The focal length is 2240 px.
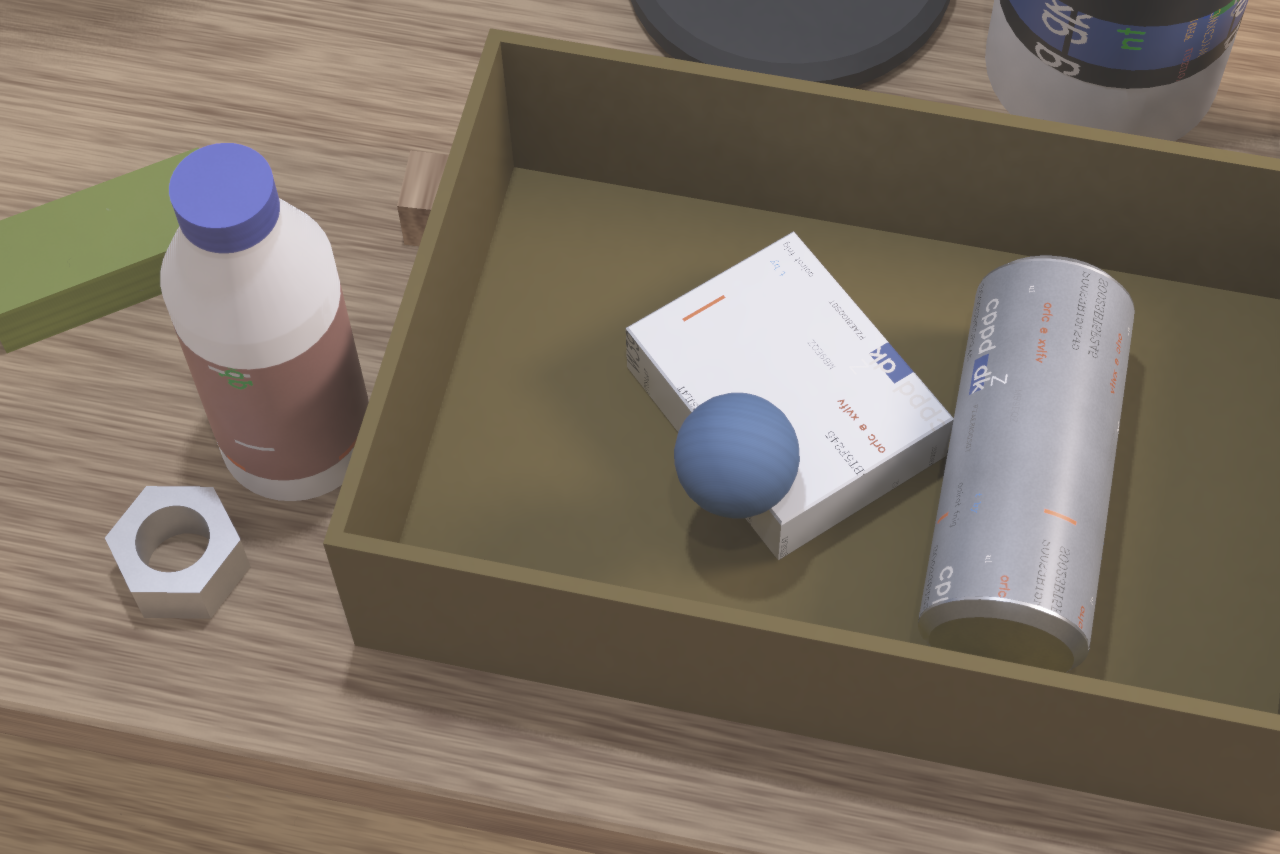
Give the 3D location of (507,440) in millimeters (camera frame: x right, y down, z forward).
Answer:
(-45, 5, 766)

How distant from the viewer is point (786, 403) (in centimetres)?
74.0

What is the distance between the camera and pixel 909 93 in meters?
0.839

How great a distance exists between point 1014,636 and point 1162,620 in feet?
0.235

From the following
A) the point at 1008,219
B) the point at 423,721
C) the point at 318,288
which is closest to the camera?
the point at 318,288

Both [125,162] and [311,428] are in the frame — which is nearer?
[311,428]

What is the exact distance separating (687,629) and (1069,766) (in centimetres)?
12.9

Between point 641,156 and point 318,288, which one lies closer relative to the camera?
point 318,288

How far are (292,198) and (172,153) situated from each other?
0.166 ft

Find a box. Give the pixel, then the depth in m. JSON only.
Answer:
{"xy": [804, 371], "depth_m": 0.746}

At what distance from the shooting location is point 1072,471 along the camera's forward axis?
0.698 m

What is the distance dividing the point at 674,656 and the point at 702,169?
19.9 cm

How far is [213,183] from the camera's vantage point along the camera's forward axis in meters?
0.645

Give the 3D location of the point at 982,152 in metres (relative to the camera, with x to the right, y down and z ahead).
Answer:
(0.115, -0.092, 0.754)

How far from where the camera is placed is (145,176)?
79.7 cm

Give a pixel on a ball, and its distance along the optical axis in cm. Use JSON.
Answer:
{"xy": [737, 455], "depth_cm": 68.9}

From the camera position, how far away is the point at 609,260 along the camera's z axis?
0.801 m

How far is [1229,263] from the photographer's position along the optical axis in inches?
30.59

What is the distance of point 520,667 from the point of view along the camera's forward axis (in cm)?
71.7
